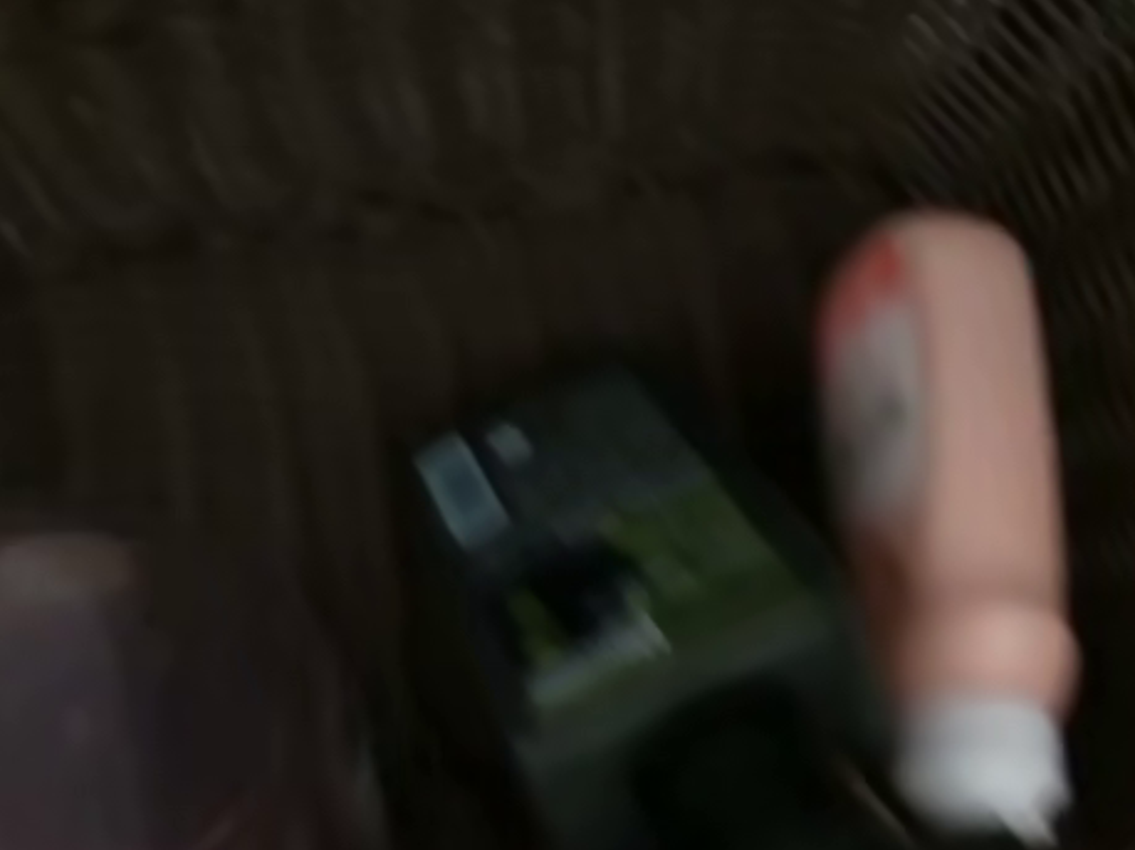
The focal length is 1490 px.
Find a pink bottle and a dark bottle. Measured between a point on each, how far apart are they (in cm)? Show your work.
Pink bottle: pixel (943, 522), depth ≈ 26.0 cm
Dark bottle: pixel (609, 594), depth ≈ 26.7 cm
Offset across the image ≈ 5.8 cm
Depth offset = 26.7 - 26.0 = 0.7 cm
Total distance = sqrt(offset across the image^2 + depth offset^2) = sqrt(5.8^2 + 0.7^2) = 5.8 cm
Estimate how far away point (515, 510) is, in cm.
28.8
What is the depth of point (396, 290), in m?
0.353
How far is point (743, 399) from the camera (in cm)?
34.2
